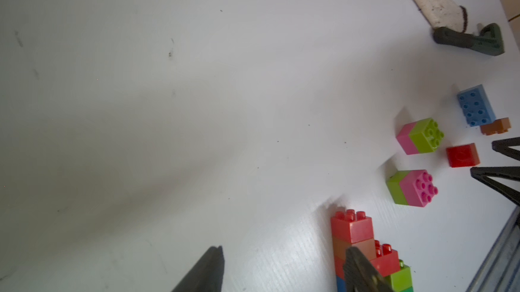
Prompt: Should the gripper move right or left so that it ends up closer to the red lego brick at (462, 156)?
Options: right | left
Response: right

Prompt: Is it true that advancing the gripper 8.2 centimetres would make its fingertips overshoot the pink brick at (409, 147)?
Options: No | Yes
Response: No

Prompt: In camera terms, the target is the pink-topped brick at (417, 186): what left/right, up/down and forward/back move should the red lego brick at (462, 156) make to get there?
Options: left 13 centimetres, down 3 centimetres and back 8 centimetres | right 13 centimetres, down 3 centimetres and back 8 centimetres | right 13 centimetres, up 3 centimetres and back 8 centimetres | left 13 centimetres, up 3 centimetres and back 8 centimetres
Response: left 13 centimetres, down 3 centimetres and back 8 centimetres

Prompt: Is the pink brick at (409, 147) to the left or right of the gripper in the image?
Options: right | left
Response: right

Prompt: Horizontally, does moving the gripper right lead toward the lime brick at (426, 136)?
Options: No | Yes
Response: Yes

